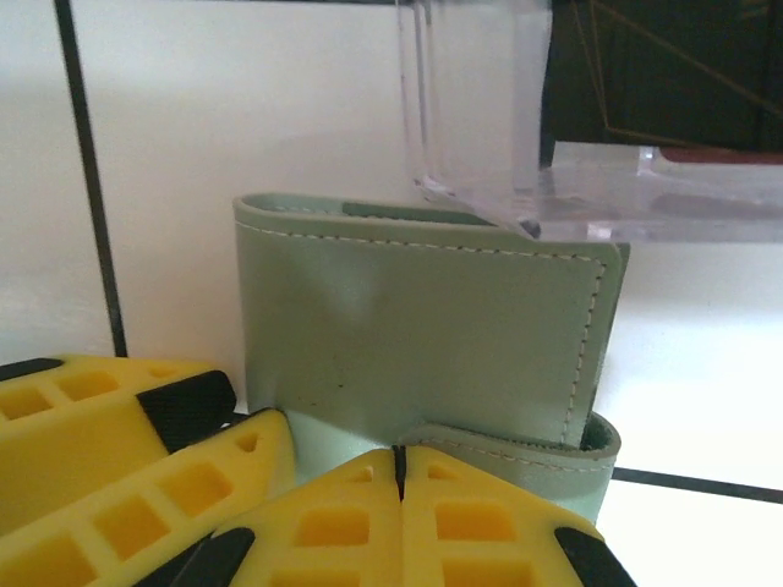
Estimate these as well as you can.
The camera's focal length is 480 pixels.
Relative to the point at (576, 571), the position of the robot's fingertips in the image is higher.
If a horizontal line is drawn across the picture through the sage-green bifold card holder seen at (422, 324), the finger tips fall below it.
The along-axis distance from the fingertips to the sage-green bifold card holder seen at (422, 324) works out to 0.01 m.
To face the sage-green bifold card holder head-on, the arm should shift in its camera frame up.
